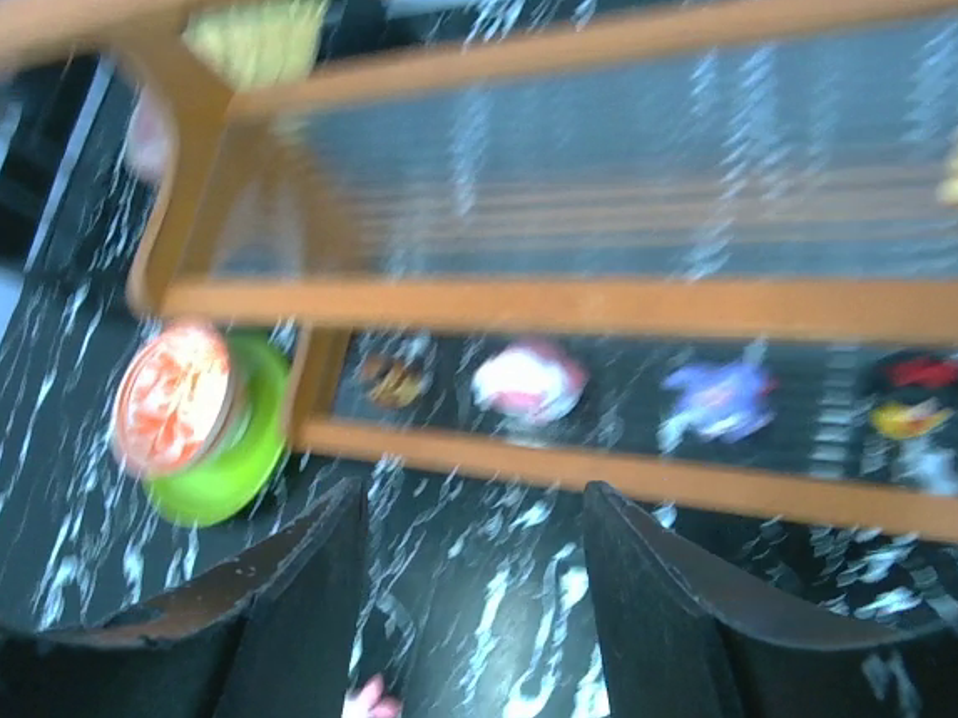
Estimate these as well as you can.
[request] left or right to line up w/ the green plate at column 209, row 492?
[reply] left
[request] Where is the pink-white figurine at column 532, row 384 left-right relative to the gripper fingers, and how far, in inches? No need to be exact. Leave out the unit. Count left as positive.
[reply] -1
[request] Which way, and how far, should the hand shift sideways to be centered on the purple figurine at column 721, row 404, in inches? No need to be exact. Leave out the unit. Use signs: + is left.
[reply] -4
[request] Along the gripper's pointing direction, how far is the fingertip plane from the purple figurine at column 721, row 404, in inches? No need to be exact. Leave out the unit.
[reply] 4
[request] Depth reading at the green plate at column 209, row 492, in inches? No need to be exact. Leave out the unit.
[reply] 20
